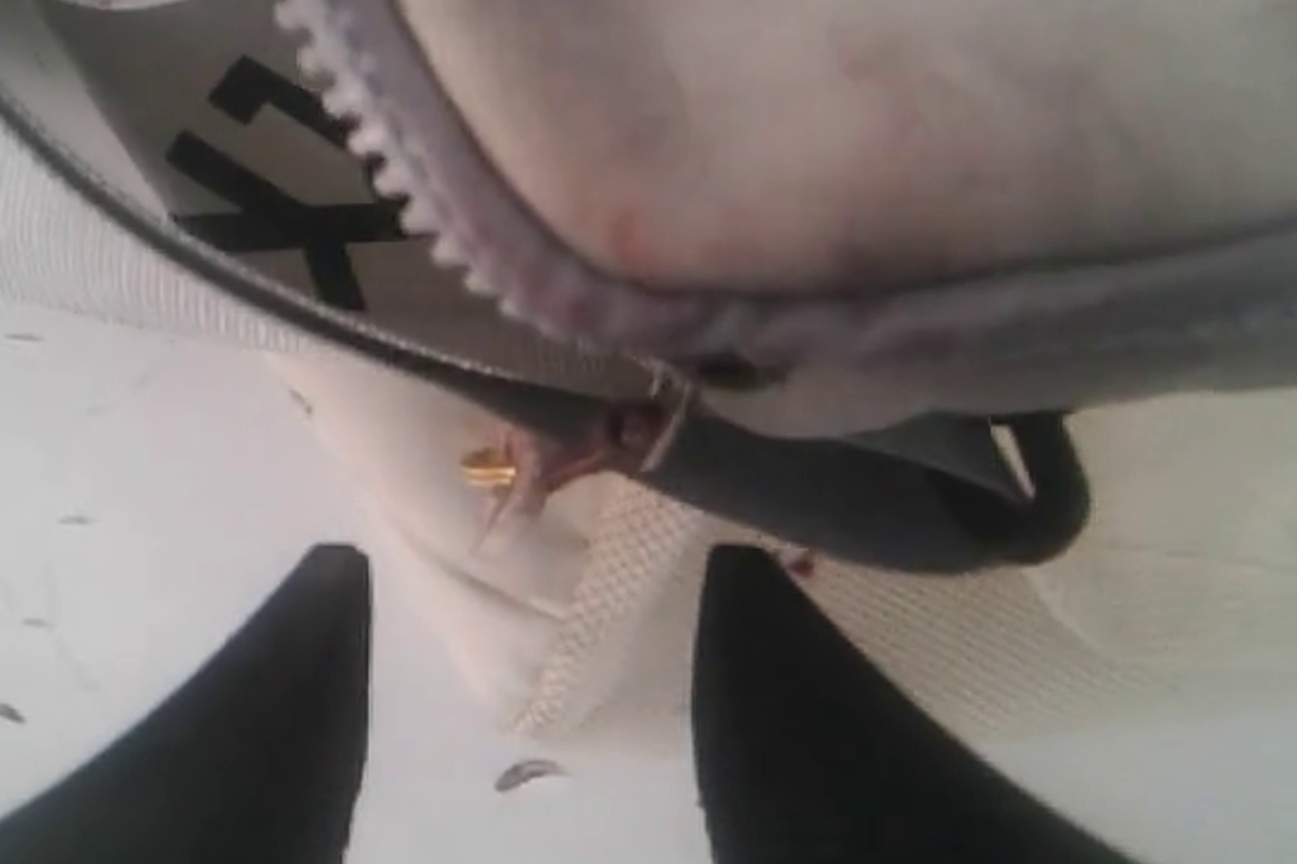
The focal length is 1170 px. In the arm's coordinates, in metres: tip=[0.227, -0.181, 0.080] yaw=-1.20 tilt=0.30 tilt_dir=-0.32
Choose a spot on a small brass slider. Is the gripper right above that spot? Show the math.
Small brass slider: at (498, 470)
Going straight down, the gripper lands at: (472, 484)
Offset right in the picture ≈ 0.003 m
Offset up in the picture ≈ 0.002 m
Picture right, in the arm's axes = (cos(yaw), sin(yaw)) = (cos(-1.20), sin(-1.20)) = (0.362, -0.932)
Picture up, in the arm's axes = (-sin(yaw), cos(yaw)) = (0.932, 0.362)
Move = offset right × picture right + offset up × picture up = 0.003 × (0.362, -0.932) + 0.002 × (0.932, 0.362) = (0.003, -0.002) m
Target = tip + move = (0.227, -0.181) + (0.003, -0.002) = (0.230, -0.183) m
Length of the move = √(0.003² + (-0.002)²) = 0.004 m
Lined up (within 0.02 m)? 0.004 < 0.02, so yes
